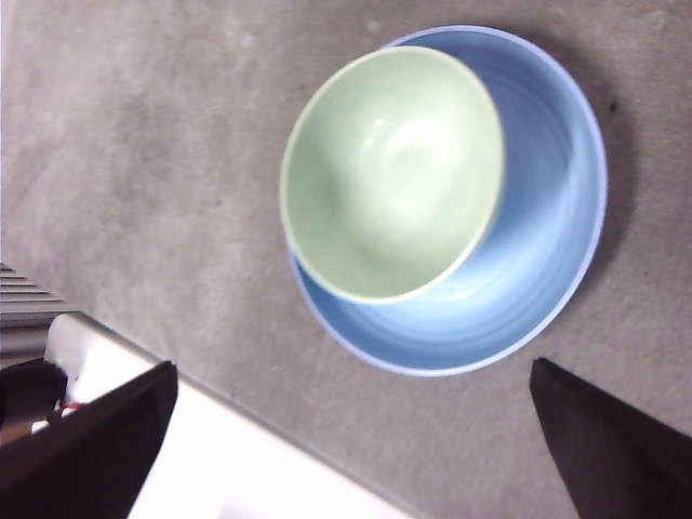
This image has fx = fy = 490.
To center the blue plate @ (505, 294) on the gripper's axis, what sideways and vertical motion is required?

right: 3.3 inches, then down: 1.9 inches

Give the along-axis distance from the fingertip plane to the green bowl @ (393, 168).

about 8.5 inches

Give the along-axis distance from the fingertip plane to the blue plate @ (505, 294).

about 5.7 inches

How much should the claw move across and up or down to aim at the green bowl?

right: 1.0 inches, then up: 0.5 inches

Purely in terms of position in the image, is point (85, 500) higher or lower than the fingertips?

lower

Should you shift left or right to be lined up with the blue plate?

right

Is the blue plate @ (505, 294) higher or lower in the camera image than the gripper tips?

higher

